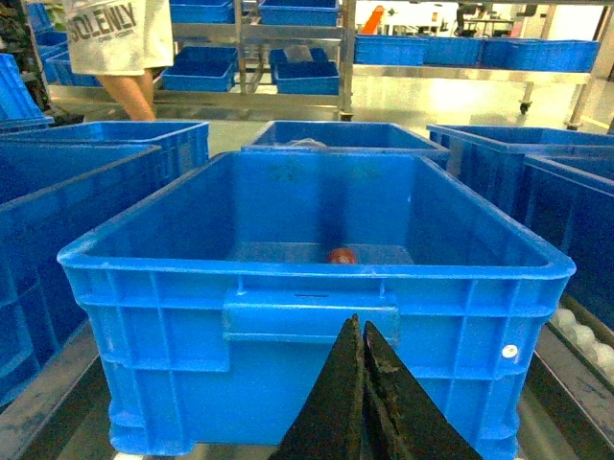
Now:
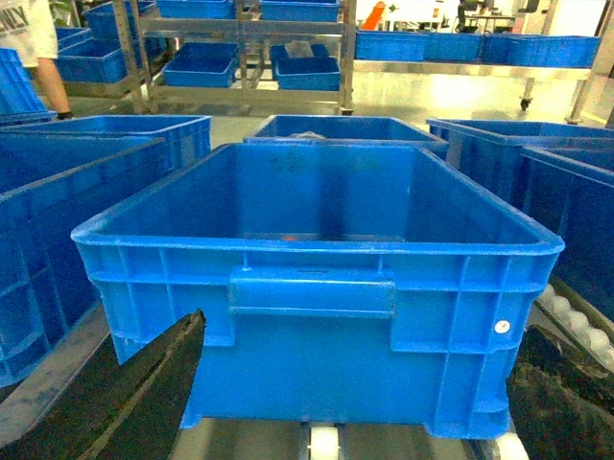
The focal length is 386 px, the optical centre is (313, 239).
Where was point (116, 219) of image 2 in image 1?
[106, 238]
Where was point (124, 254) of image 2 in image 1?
[112, 277]
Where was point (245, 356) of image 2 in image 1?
[240, 381]
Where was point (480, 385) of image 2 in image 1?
[486, 412]
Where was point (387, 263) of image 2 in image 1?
[389, 286]
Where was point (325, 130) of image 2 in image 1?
[325, 137]
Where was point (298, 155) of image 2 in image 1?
[297, 164]
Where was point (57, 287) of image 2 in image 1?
[47, 303]
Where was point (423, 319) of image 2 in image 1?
[427, 344]
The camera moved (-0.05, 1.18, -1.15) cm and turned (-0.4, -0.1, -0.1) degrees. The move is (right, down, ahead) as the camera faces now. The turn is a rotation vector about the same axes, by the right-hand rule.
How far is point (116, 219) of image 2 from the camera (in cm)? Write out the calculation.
In image 1: (106, 238)
Lens distortion: small
With the camera's turn undone = (106, 238) rotated by (0.4, 0.1, 0.1) degrees = (107, 235)
Parallax in y = 235 − 219 = 16 px
Pixels from centre = 235 − 239 = -4 px
Depth = (focal length × move down − pixels from centre × move ahead) ÷ parallax = (386 × 1.18 − (-4) × (-1.15)) ÷ 16 = (455.48 − 4.6) ÷ 16 = 450.88 ÷ 16 = 28.2 cm
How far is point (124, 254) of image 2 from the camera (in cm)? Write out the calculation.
In image 1: (112, 277)
Lens distortion: small
With the camera's turn undone = (112, 277) rotated by (0.4, 0.1, 0.1) degrees = (113, 274)
Parallax in y = 274 − 254 = 20 px
Pixels from centre = 274 − 239 = 35 px
Depth = (focal length × move down − pixels from centre × move ahead) ÷ parallax = (386 × 1.18 − 35 × (-1.15)) ÷ 20 = (455.48 − (-40.25)) ÷ 20 = 495.73 ÷ 20 = 24.8 cm
